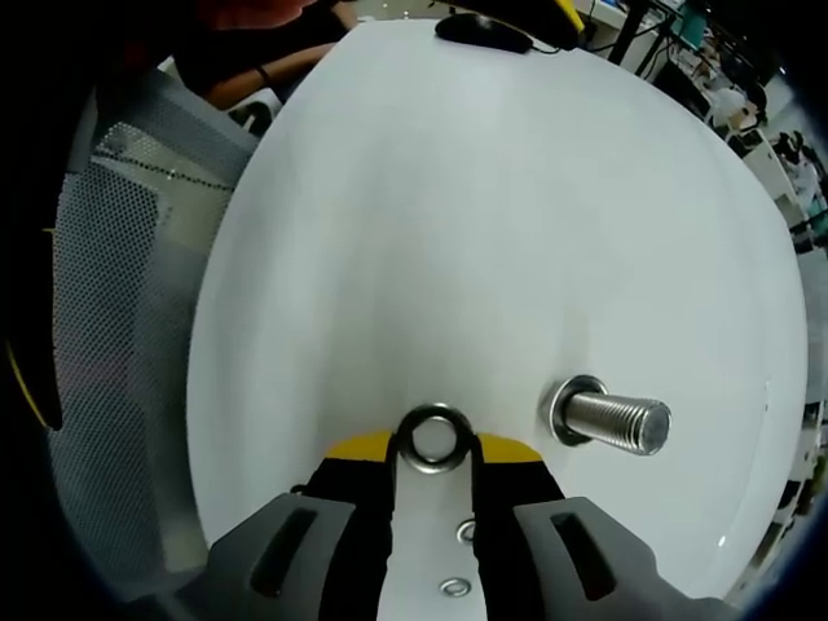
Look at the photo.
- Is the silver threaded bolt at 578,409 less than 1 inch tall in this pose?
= No
